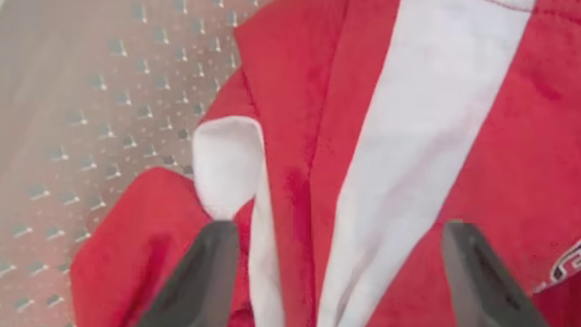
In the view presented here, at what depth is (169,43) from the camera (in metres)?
0.210

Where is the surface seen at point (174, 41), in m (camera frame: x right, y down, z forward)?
(-0.043, -0.046, 0.212)

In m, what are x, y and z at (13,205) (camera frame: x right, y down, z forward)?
(-0.089, 0.014, 0.182)

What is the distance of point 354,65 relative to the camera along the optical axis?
15.2cm

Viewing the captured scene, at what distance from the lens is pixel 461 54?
5.81 inches

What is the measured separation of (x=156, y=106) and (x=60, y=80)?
44mm

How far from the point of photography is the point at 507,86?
0.479ft

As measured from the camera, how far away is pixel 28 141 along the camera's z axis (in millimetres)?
177

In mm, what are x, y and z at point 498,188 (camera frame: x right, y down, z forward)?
(59, 7, 144)

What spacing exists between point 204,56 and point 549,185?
144mm

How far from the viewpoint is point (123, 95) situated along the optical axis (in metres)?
0.204

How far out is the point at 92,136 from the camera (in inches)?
7.87

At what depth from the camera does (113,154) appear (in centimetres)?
21.1

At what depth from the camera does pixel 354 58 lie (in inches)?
5.99
